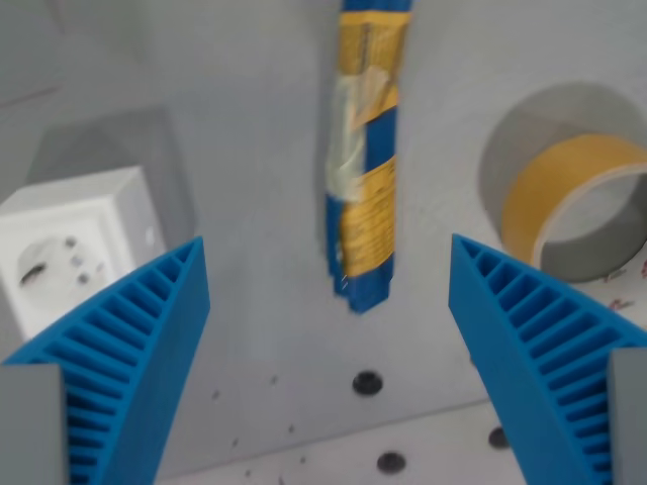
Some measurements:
Which has the lower depth value, the spot at (258, 456) or the spot at (87, 103)? The spot at (87, 103).
Camera distance of the spot at (405, 87)? 30 centimetres.
Distance from the spot at (474, 139) to the spot at (385, 216)? 6 centimetres.
Which of these two is further from the camera: the spot at (409, 310), the spot at (385, 216)? The spot at (409, 310).
